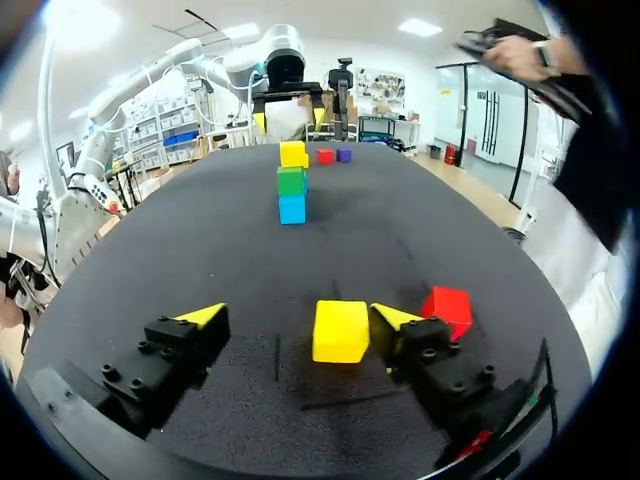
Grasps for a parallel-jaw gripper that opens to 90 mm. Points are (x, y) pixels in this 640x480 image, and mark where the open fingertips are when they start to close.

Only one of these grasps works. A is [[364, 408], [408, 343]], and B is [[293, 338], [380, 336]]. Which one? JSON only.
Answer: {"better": "B", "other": "misses"}

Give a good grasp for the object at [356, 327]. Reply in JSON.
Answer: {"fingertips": [[296, 339], [378, 339]]}

